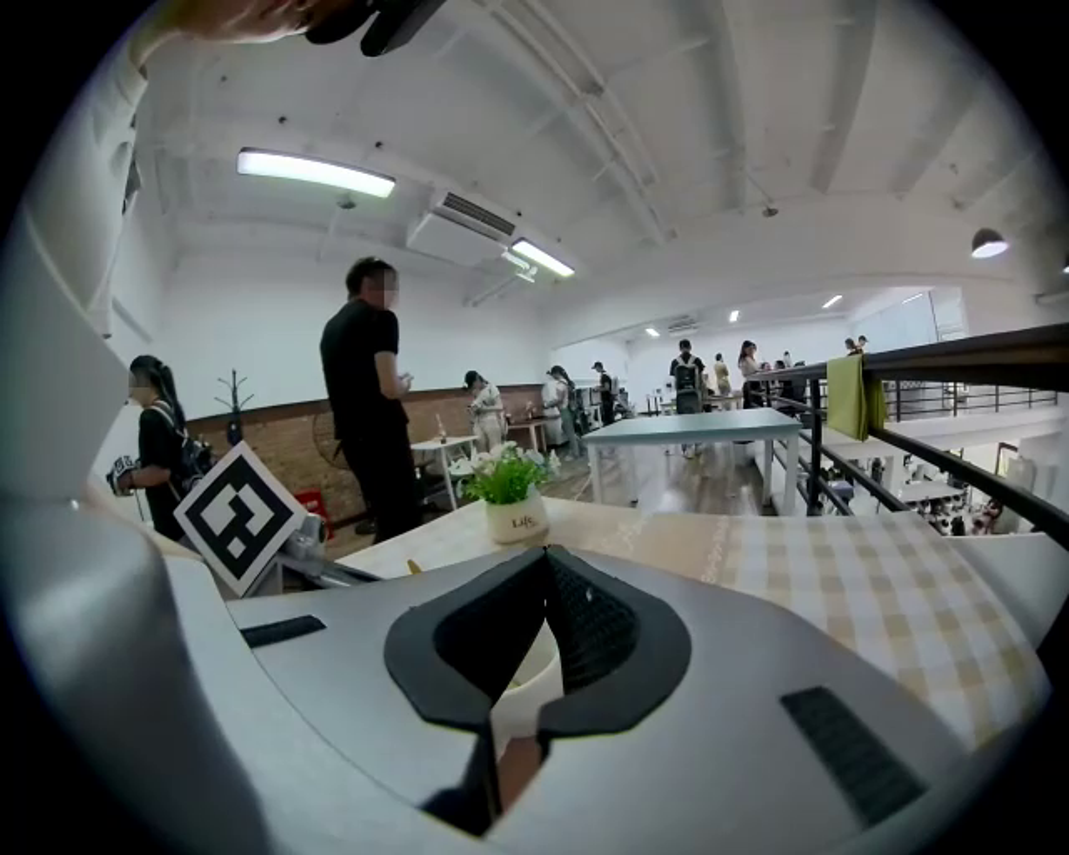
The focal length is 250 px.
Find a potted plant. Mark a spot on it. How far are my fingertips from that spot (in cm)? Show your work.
Where the fingertips would meet: at (524, 545), depth ≈ 10.7 cm
Potted plant: at (506, 476), depth ≈ 36.3 cm
Ahead = object depth − fingertip depth = 36.3 − 10.7 = 25.6 cm
Right of the fingertips ≈ -4.2 cm
Down from the fingertips ≈ 2.0 cm
Straight-line distance = √(ahead² + right² + down²) = √(25.6² + (-4.2)² + 2.0²) = 26.0 cm
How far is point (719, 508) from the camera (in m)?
1.360
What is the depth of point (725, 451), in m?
2.338
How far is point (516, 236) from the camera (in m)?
2.143
